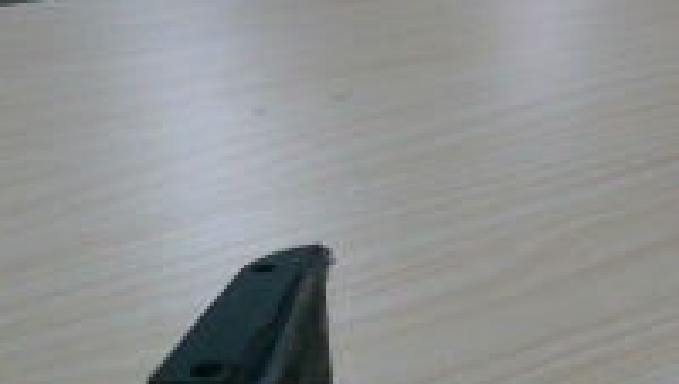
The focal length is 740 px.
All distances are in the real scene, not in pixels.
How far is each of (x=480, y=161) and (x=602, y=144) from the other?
4.6 cm

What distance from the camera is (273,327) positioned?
0.080 m

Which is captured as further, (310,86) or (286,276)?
(310,86)

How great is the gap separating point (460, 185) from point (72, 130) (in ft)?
0.506

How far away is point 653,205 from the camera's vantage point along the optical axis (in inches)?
8.73

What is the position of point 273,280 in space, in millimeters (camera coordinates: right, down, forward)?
(-7, 11, 90)

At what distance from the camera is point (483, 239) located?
21.7 centimetres

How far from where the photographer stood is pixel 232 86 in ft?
1.080

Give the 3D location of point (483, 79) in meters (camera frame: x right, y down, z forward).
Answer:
(0.062, -0.048, 0.313)

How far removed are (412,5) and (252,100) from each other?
0.130 meters

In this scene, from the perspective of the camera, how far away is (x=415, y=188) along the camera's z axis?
24.5 centimetres

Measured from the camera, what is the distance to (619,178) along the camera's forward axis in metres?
0.238

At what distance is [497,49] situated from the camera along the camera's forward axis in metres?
0.341

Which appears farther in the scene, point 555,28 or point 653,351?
point 555,28

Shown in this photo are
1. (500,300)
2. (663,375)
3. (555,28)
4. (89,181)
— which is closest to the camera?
(663,375)

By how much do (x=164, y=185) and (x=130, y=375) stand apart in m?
0.089

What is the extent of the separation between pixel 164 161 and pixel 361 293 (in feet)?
0.355

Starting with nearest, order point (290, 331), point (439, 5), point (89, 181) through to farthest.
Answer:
point (290, 331) → point (89, 181) → point (439, 5)

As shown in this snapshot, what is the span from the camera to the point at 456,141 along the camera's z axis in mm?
270

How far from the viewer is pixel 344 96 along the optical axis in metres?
0.312

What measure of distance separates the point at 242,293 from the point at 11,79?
0.994 ft

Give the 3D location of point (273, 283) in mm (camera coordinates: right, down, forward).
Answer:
(-7, 11, 89)

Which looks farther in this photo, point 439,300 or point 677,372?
point 439,300
